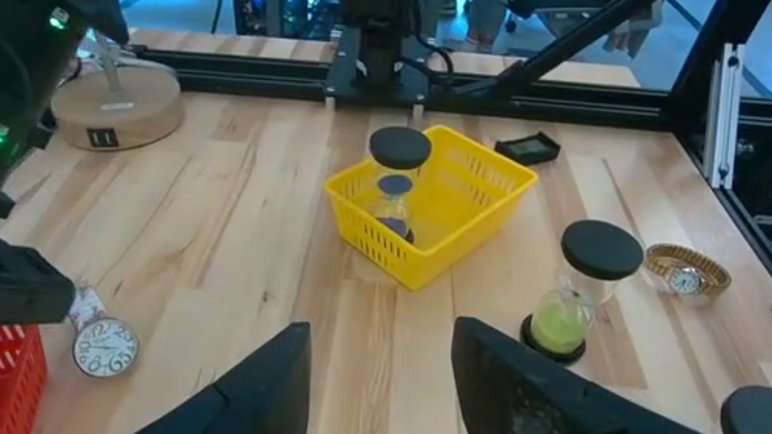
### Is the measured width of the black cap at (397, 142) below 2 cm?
no

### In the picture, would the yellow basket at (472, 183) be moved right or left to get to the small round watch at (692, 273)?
right

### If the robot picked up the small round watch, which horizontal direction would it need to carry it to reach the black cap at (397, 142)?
left

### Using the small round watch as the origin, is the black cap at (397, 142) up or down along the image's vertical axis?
up

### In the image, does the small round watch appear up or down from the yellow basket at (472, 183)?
down

